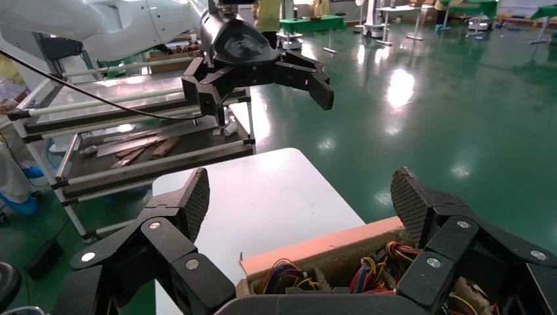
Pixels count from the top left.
- I'd like the distance from the camera to the spot at pixel column 364, row 285. Use centimetres. A rough figure will do. Format: JSON
- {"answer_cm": 39}
- How much distance separates the camera from the spot at pixel column 317, row 284? Use centimetres. A rough figure will do. Format: JSON
- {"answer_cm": 40}
- distance from camera to the spot at pixel column 391, row 279? Use centimetres. A rough figure will do. Format: JSON
- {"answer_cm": 41}
- Need the closer of the spot at pixel column 533, row 234 and the spot at pixel column 387, row 275 to the camera. Format: JSON
- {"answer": "spot at pixel column 387, row 275"}
- If I drew a straight line from the spot at pixel column 533, row 234 to the spot at pixel column 387, row 275, how long would it be? Use centimetres. A rough figure will do. Format: JSON
- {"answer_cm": 185}
- How far is the spot at pixel column 391, row 253 from me, looking through this camera? Use centimetres. A rough figure will do. Format: JSON
- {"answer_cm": 42}
- What's the camera depth reading for the spot at pixel column 476, row 297? Use centimetres. A rough figure will do. Format: JSON
- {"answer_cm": 37}
